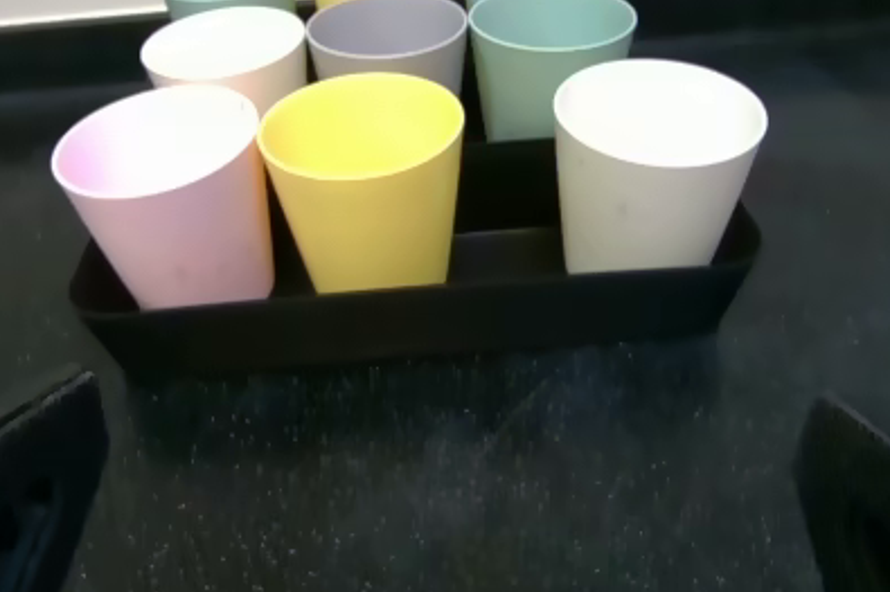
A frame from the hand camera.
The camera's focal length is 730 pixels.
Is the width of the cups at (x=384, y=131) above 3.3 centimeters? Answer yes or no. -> yes
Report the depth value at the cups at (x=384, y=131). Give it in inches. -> 11.9 inches
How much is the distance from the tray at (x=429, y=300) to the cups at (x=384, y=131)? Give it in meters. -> 0.076 meters
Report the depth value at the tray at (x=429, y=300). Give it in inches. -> 10.5 inches
